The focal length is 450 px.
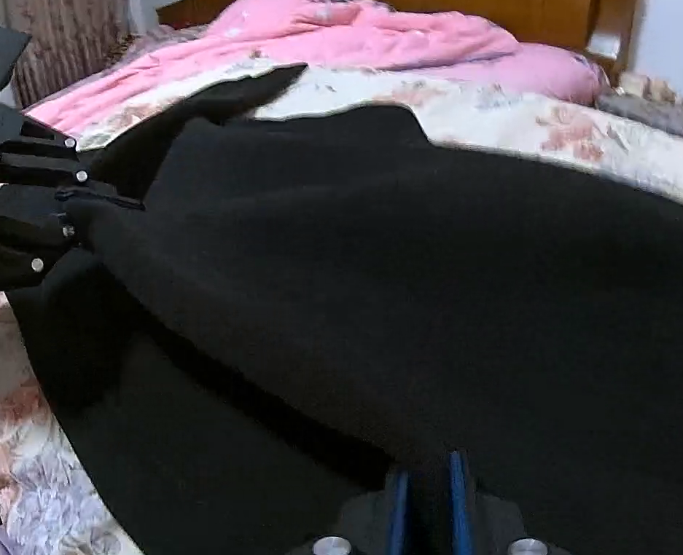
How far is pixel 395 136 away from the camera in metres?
0.307

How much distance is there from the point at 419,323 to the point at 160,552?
132mm

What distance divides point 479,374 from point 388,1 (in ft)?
6.893

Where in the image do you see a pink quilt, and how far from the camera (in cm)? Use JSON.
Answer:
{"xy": [372, 32], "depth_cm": 132.8}

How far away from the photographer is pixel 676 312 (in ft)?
0.454

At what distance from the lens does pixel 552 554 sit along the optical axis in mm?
59

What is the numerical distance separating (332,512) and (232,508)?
3.6 centimetres

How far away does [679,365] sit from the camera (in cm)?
12.7

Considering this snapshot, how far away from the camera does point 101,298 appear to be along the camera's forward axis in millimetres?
199

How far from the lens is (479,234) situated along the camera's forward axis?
18.1 centimetres

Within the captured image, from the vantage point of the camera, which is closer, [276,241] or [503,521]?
[503,521]

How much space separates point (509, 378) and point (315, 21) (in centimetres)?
162.8

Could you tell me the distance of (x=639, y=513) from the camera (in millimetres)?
98

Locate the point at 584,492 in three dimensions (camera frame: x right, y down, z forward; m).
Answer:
(0.072, 0.064, 0.108)

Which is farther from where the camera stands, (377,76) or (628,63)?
(628,63)

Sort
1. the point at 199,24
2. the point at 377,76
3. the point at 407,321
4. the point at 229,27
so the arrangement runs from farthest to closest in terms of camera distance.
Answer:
the point at 199,24
the point at 229,27
the point at 377,76
the point at 407,321

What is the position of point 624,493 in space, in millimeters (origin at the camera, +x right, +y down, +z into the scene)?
(84, 64, 104)

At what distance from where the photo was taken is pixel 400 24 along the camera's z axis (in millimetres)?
1419
